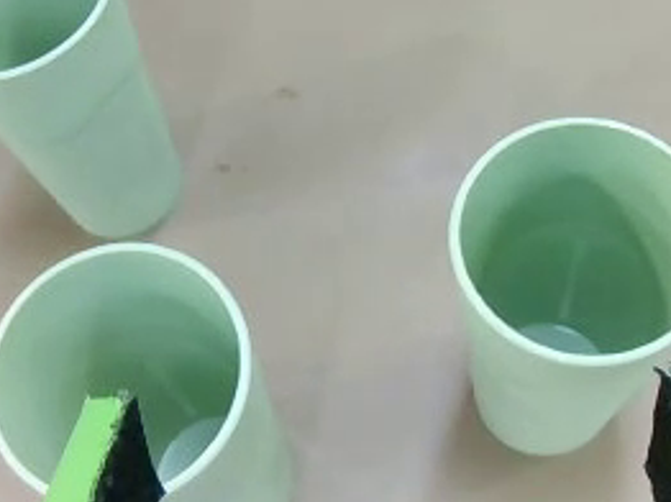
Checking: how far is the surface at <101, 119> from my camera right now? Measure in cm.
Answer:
About 39.9 cm.
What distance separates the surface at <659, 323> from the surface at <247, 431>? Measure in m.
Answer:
They're about 0.158 m apart.
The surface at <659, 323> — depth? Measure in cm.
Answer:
The depth is 33.7 cm.
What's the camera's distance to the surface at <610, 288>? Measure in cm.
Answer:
Estimated at 38.6 cm.
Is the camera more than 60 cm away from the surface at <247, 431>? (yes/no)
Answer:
No.
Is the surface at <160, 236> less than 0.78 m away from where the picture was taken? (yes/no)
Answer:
Yes.
